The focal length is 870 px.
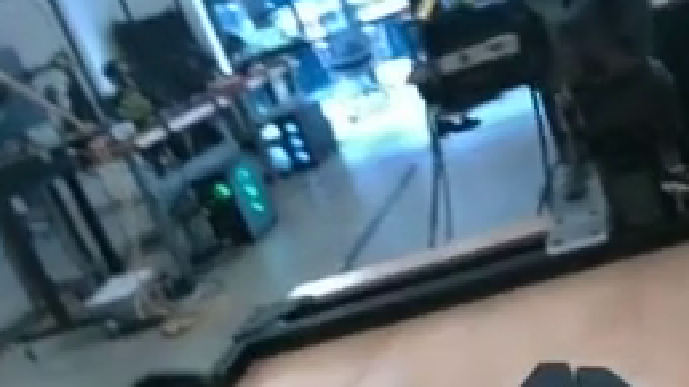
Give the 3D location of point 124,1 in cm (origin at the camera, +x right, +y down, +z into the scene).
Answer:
(-122.4, -109.3, 537.7)

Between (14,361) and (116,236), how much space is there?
2.517ft

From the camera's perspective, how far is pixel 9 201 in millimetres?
4068

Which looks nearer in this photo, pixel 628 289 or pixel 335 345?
pixel 628 289

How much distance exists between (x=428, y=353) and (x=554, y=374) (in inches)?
21.82

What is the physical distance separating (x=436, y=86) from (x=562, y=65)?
9.1cm

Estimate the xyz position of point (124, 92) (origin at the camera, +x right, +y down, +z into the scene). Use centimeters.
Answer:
(-108.1, -50.2, 470.4)

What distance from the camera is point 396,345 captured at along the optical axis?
679mm

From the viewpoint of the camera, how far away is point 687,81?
3.156 ft

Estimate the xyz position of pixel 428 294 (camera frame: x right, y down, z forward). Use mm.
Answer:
(72, 85, 722)

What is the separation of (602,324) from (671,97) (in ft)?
0.641

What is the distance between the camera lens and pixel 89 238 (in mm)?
4403

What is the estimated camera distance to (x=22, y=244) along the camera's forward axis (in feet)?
13.509

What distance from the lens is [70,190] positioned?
4.314 m

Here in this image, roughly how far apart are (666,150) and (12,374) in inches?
160.47

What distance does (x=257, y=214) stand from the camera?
4731 mm

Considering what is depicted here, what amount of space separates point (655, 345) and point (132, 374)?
3269 mm

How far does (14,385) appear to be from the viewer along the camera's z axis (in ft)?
13.209

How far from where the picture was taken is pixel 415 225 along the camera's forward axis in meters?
3.659
